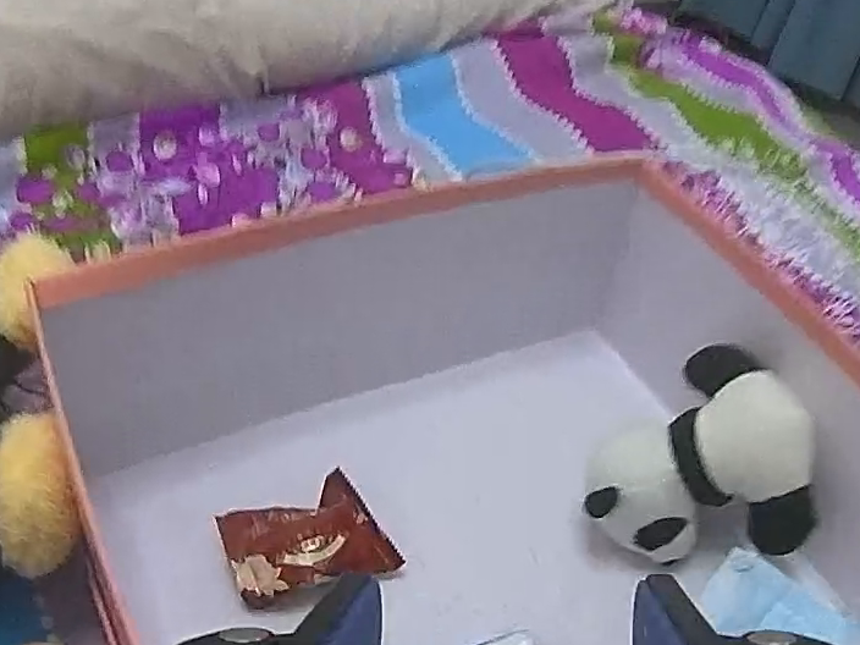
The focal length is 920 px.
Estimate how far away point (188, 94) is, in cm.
57.6
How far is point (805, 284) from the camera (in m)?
0.612
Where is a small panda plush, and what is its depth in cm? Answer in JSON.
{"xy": [744, 445], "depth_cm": 39.1}
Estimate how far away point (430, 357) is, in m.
0.475
